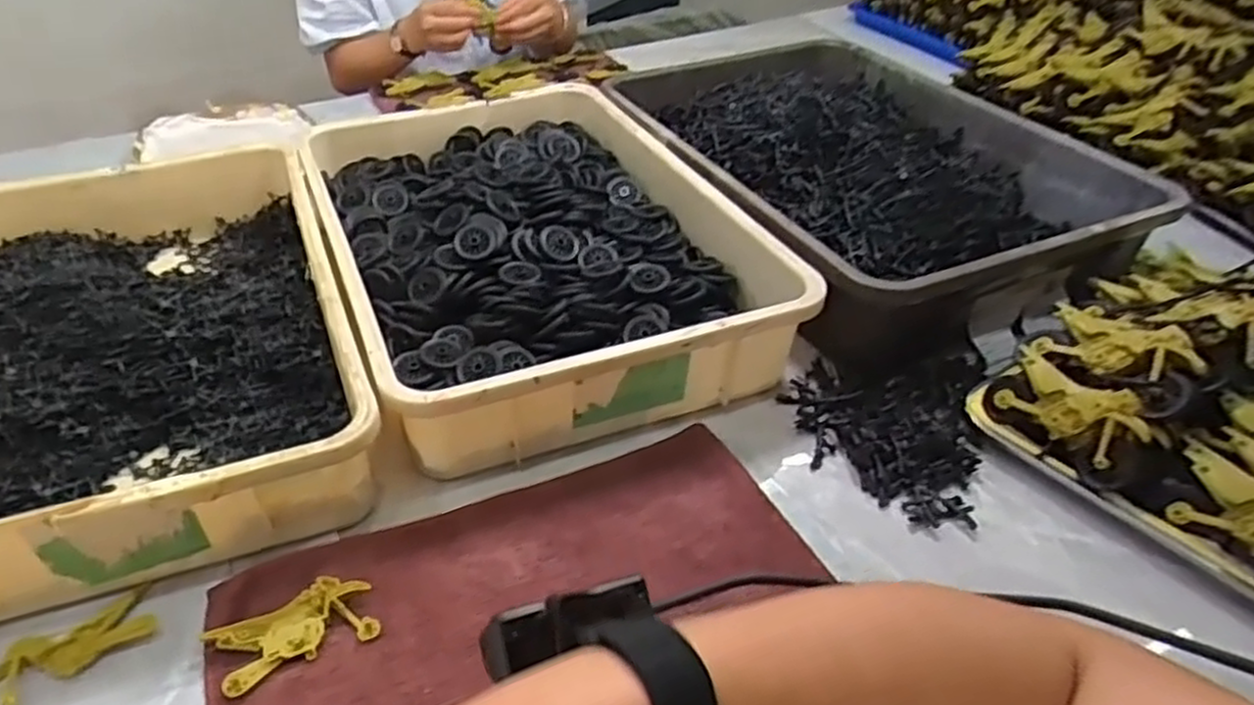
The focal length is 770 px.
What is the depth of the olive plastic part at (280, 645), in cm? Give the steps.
Edge pixels: (215, 649), (370, 583)
Physical size ≈ 10.8 cm
Apparent size = √((370 − 215)² + (649 − 583)²) = 168 px
Depth = focal length × physical size / apparent size = 770 × 10.8 / 168 = 49.5 cm
